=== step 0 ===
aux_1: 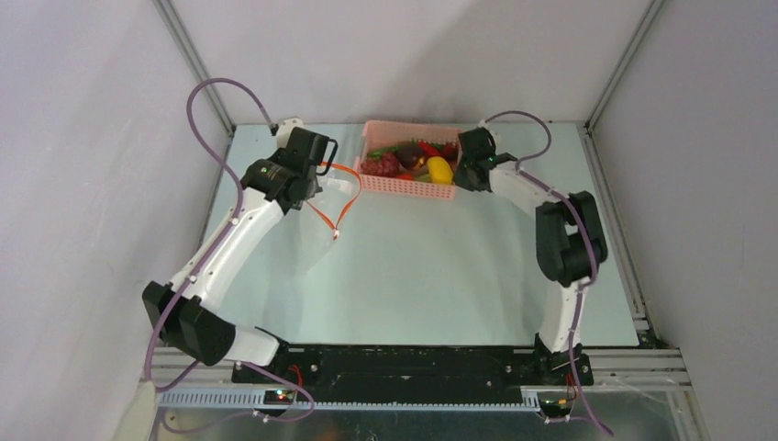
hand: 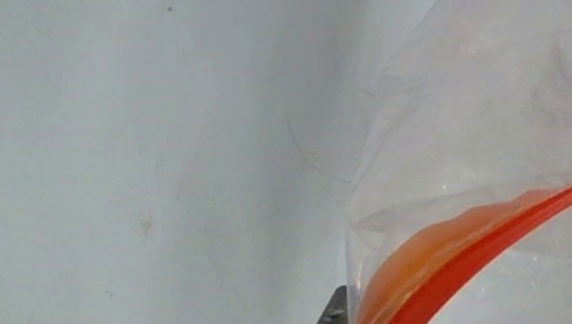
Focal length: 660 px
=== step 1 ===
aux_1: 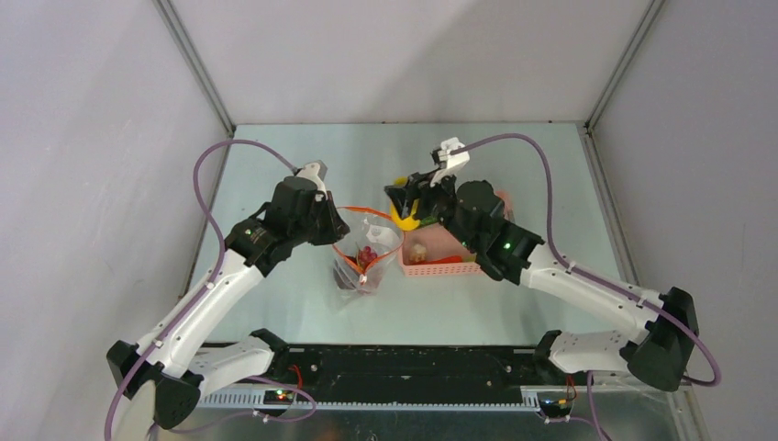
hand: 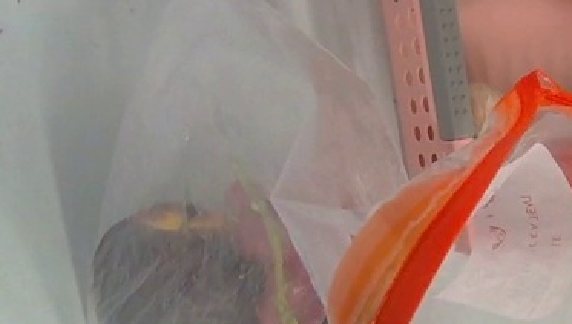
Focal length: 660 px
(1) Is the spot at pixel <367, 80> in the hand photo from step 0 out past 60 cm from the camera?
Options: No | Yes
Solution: No
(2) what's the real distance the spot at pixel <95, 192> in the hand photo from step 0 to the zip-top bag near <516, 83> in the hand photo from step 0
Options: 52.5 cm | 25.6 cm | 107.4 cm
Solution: 25.6 cm
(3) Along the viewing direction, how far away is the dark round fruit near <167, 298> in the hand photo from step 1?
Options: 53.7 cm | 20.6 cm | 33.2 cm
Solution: 33.2 cm
